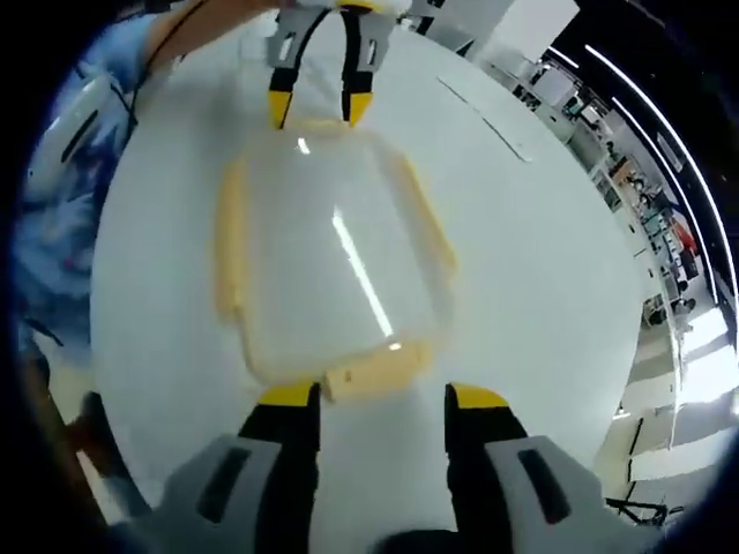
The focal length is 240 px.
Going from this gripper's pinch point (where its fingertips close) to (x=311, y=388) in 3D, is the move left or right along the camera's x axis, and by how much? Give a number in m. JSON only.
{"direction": "left", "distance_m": 0.043}

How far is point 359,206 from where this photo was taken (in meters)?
0.176

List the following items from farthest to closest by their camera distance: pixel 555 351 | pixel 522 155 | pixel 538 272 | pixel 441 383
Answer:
pixel 522 155
pixel 538 272
pixel 555 351
pixel 441 383

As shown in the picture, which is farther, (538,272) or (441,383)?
(538,272)

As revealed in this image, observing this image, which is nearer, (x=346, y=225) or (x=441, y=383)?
(x=441, y=383)

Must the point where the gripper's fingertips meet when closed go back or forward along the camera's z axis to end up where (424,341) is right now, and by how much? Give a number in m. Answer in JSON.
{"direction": "forward", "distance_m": 0.023}

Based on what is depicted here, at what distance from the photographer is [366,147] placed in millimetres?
207

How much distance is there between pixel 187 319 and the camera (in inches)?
4.22

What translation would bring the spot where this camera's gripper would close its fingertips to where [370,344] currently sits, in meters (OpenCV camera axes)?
(-0.019, -0.018, 0.011)

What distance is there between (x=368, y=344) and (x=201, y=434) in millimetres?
118

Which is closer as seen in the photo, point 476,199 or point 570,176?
point 476,199

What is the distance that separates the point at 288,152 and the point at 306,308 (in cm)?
13.7

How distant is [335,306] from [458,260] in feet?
0.342

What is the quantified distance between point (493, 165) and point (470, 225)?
147 mm

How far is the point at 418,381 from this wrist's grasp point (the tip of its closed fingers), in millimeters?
17

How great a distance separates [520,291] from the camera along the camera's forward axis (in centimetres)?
19.9

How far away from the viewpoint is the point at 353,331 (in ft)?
0.456

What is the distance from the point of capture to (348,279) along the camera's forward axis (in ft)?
0.493

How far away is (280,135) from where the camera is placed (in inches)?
7.13

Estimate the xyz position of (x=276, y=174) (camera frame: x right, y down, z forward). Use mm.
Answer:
(-83, -82, 163)

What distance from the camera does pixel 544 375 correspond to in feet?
0.569

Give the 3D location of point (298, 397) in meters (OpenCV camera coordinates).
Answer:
(-0.034, 0.047, 0.086)

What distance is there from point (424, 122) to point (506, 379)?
305 mm

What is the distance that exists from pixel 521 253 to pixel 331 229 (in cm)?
18.7

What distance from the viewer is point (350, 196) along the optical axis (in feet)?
0.578

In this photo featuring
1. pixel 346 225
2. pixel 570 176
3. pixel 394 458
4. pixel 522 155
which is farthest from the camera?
pixel 570 176

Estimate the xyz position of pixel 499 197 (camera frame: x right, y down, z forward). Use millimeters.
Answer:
(134, -96, 248)
